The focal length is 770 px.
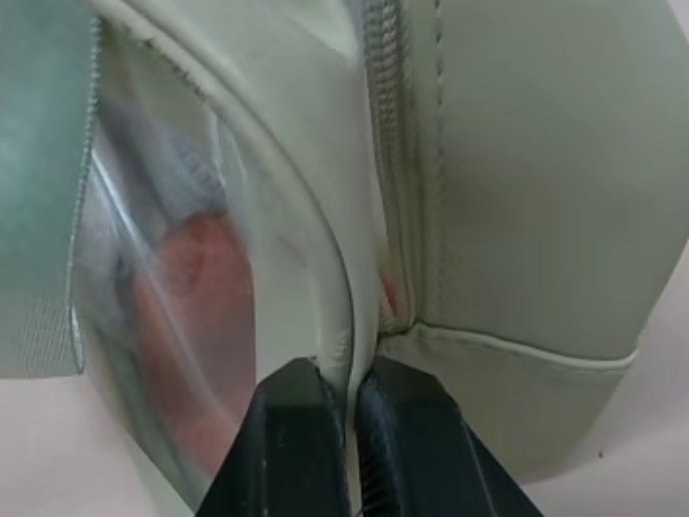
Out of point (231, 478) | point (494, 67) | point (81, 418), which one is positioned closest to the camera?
point (231, 478)

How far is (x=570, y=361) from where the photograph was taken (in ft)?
0.452

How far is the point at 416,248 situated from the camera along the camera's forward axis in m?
0.114

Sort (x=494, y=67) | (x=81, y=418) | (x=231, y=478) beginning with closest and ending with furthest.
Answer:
(x=231, y=478)
(x=494, y=67)
(x=81, y=418)

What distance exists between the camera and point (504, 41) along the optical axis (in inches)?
3.85

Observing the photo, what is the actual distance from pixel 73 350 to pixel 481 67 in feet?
0.283

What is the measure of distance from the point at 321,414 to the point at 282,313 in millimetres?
20

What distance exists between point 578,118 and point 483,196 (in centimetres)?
1.6

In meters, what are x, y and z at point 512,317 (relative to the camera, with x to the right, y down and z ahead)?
(0.027, 0.010, 0.127)

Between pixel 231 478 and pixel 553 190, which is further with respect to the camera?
pixel 553 190

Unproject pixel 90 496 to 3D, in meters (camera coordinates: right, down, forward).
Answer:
(-0.069, 0.065, 0.199)

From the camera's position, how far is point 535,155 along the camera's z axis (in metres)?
0.109

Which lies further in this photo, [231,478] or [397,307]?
[397,307]

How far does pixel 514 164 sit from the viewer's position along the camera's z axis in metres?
0.109

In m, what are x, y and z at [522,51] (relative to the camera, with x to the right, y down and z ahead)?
(0.022, -0.025, 0.099)

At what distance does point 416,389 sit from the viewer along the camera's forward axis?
0.274 feet

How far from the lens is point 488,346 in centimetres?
13.1

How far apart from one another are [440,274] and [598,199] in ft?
0.084

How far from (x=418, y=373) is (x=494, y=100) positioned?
37 millimetres

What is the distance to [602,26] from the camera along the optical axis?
0.325ft

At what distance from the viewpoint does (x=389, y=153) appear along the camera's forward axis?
10.4cm
